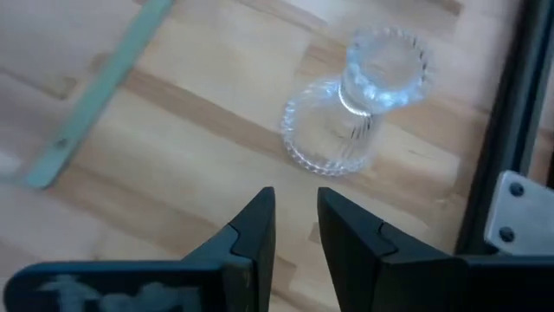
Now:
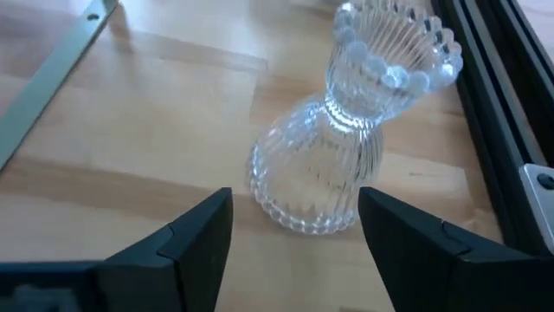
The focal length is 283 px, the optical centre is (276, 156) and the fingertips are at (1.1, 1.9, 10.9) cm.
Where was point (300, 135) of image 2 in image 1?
[323, 101]
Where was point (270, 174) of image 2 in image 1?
[296, 122]
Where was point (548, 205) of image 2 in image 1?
[505, 207]
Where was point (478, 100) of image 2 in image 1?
[508, 103]
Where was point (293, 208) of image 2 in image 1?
[305, 151]
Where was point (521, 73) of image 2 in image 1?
out of view
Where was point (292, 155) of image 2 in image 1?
[314, 113]
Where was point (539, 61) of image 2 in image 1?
out of view
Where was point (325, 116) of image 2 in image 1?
[339, 97]
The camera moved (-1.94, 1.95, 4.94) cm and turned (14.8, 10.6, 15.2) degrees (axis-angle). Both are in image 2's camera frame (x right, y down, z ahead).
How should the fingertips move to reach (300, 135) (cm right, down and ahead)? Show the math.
In image 1: (323, 101)
Lens distortion: small
Corrected for the turn = (323, 101) rotated by (-14.8, -10.6, -15.2) degrees = (264, 171)
Shift in x = 264 - 300 = -36 px
Pixels from centre = 264 - 276 = -12 px
Depth = (focal length · move right - pixels from centre · move ahead) / shift = (283 · (-1.94) - (-12) · 4.94) / (-36) = (-549.02 - (-59.28)) / (-36) = -489.74 / (-36) = 13.6 cm
Right of the camera = (x - centre x) · depth / focal length = (300 - 276) · 13.6 / 283 = 1.2 cm
Down from the camera = (y - centre y) · depth / focal length = (135 - 156) · 13.6 / 283 = -1.0 cm
From the fingertips = (right, down, depth) - fingertips = (1.2, -1.0, 13.6) - (1.1, 1.9, 10.9) = (0.1, -2.9, 2.7) cm
Between the fingers? no
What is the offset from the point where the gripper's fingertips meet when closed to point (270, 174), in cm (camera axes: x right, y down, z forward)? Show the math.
In image 1: (296, 122)
Lens distortion: small
Corrected for the turn = (296, 122) rotated by (-14.8, -10.6, -15.2) degrees = (244, 198)
Shift in x = 244 - 270 = -26 px
Pixels from centre = 244 - 276 = -32 px
Depth = (focal length · move right - pixels from centre · move ahead) / shift = (283 · (-1.94) - (-32) · 4.94) / (-26) = (-549.02 - (-158.08)) / (-26) = -390.94 / (-26) = 15.0 cm
Right of the camera = (x - centre x) · depth / focal length = (270 - 276) · 15.0 / 283 = -0.3 cm
Down from the camera = (y - centre y) · depth / focal length = (174 - 156) · 15.0 / 283 = 1.0 cm
From the fingertips = (right, down, depth) - fingertips = (-0.3, 1.0, 15.0) - (1.1, 1.9, 10.9) = (-1.4, -0.9, 4.1) cm
Between the fingers? no
